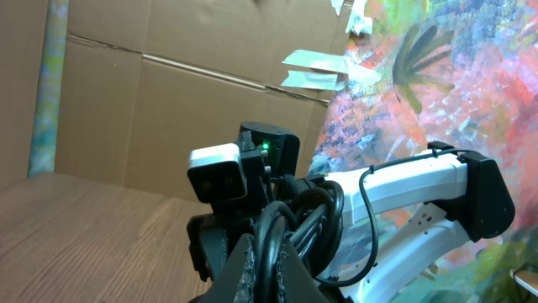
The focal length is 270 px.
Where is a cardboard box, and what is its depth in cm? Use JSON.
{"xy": [176, 71], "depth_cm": 81.8}
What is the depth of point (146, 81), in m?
0.818
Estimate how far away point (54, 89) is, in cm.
79.8
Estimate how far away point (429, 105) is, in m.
0.921
